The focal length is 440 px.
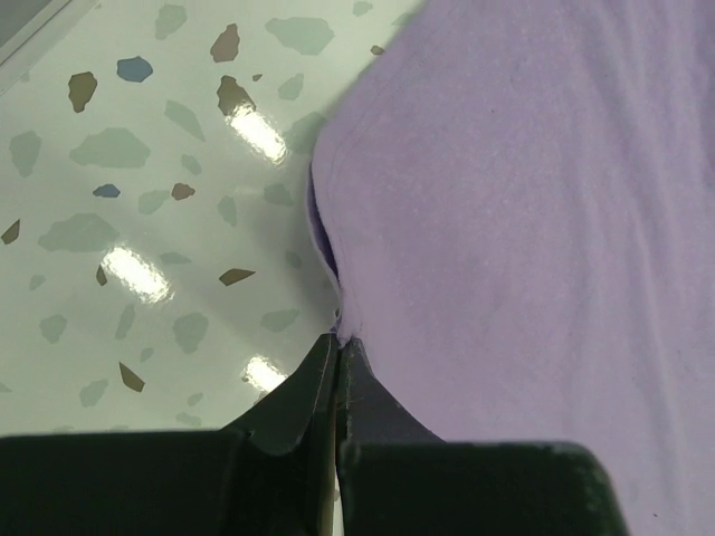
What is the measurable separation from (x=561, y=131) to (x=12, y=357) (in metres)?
0.333

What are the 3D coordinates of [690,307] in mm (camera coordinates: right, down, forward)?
(247, 27, 326)

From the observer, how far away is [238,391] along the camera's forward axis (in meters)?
0.243

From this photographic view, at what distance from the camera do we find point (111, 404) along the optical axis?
0.226 m

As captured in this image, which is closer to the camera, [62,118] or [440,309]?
[62,118]

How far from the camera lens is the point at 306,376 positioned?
103 millimetres

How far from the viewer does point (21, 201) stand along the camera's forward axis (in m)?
0.204

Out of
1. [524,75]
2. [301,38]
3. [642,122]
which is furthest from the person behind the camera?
[642,122]

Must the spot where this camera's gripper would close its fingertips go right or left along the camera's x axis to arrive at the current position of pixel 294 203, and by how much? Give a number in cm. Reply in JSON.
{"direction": "left", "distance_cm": 3.0}

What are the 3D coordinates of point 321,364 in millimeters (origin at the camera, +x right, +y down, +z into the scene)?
(-11, 24, 112)

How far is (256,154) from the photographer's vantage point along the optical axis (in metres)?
0.229

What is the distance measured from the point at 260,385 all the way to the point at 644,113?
1.002 feet

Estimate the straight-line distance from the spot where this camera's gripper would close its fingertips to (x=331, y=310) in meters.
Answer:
0.104

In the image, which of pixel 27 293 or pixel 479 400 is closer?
pixel 27 293

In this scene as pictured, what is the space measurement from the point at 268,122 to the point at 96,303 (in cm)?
12.8

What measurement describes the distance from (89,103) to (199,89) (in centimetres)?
5.1

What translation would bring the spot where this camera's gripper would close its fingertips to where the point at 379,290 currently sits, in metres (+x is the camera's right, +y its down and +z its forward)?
(0.017, -0.013, 0.105)

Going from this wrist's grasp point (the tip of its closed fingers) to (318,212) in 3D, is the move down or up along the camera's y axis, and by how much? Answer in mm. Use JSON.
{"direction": "up", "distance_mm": 57}

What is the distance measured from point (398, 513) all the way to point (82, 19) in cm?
25.6

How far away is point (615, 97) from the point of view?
284 mm

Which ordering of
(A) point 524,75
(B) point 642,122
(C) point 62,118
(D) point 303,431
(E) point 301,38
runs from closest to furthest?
(D) point 303,431
(C) point 62,118
(E) point 301,38
(A) point 524,75
(B) point 642,122

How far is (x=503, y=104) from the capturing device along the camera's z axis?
26.3cm

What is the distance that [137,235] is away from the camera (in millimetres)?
219

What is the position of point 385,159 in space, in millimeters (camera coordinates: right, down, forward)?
(12, -64, 246)

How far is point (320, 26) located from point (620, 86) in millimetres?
200

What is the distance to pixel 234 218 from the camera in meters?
0.231

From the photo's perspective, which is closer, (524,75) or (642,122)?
(524,75)
